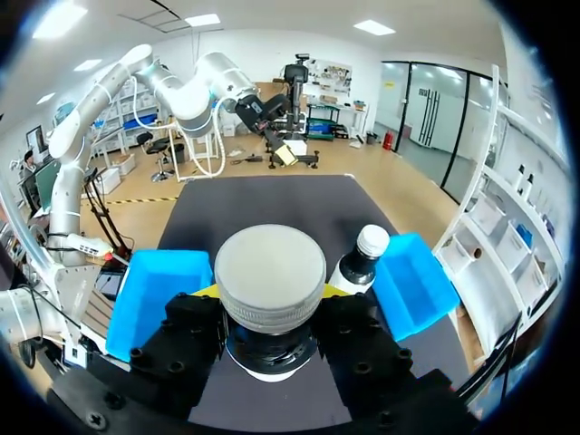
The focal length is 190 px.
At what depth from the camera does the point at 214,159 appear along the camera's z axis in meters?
2.719

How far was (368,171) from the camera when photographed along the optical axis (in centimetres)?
267.1

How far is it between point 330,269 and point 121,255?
5.119ft

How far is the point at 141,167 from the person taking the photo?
2462mm

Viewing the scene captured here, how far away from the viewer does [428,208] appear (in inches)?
78.25

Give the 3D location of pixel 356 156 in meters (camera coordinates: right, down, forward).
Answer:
(1.383, -1.007, 3.153)

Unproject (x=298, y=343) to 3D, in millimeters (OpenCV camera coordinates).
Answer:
(10, 66, 80)

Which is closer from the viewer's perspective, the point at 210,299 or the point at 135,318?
the point at 210,299

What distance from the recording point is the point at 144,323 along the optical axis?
0.251 metres

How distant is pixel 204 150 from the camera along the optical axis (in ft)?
9.411

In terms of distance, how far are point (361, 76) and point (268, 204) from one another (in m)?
4.827

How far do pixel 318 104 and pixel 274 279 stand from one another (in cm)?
438.1

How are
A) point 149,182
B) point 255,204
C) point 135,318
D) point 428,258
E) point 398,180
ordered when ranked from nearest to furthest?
point 135,318 → point 428,258 → point 255,204 → point 149,182 → point 398,180

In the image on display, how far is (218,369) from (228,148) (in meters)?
3.271

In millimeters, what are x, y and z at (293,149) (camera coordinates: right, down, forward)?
(180, -843, 2458)

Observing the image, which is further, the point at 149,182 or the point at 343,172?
the point at 343,172

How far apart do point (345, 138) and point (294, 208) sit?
13.526 ft

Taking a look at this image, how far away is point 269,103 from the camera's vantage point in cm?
37.2

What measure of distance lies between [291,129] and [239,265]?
8.648 ft

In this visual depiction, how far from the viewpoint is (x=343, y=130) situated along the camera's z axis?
13.142 feet

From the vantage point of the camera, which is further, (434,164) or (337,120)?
(337,120)

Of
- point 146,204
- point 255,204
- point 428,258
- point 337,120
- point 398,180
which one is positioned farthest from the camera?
point 337,120

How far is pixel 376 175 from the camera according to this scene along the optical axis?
2604 mm
